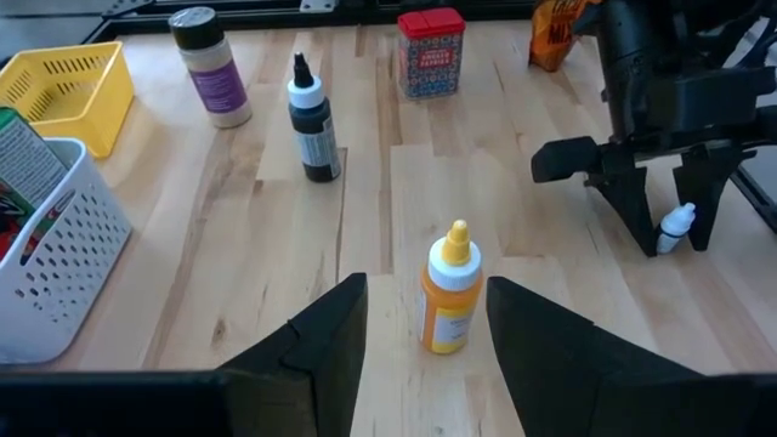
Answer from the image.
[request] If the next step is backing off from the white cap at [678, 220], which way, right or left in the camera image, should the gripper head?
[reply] left
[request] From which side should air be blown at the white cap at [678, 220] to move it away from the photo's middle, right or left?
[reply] left
